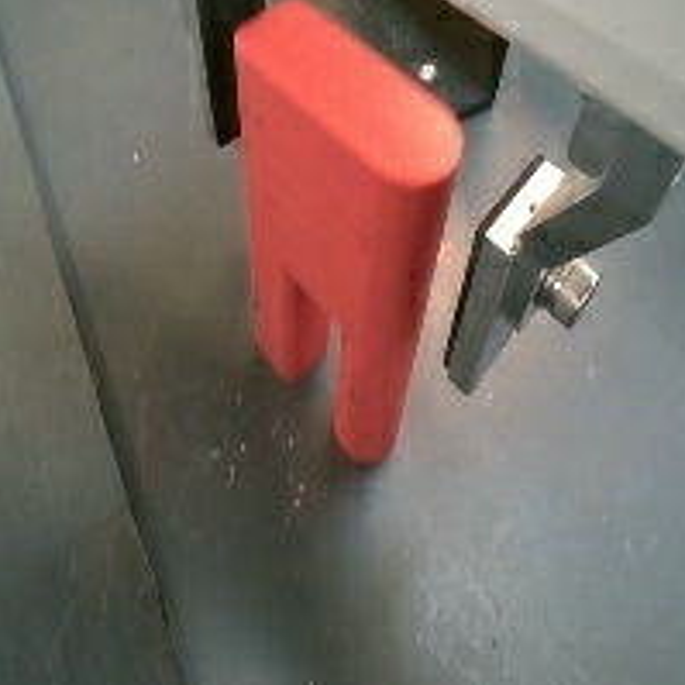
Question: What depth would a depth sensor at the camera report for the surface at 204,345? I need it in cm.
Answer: Around 21.2 cm.

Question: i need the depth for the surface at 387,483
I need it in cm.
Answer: The camera is 19.2 cm from the surface at 387,483.

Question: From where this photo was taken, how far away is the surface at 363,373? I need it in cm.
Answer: The camera is 16.0 cm from the surface at 363,373.

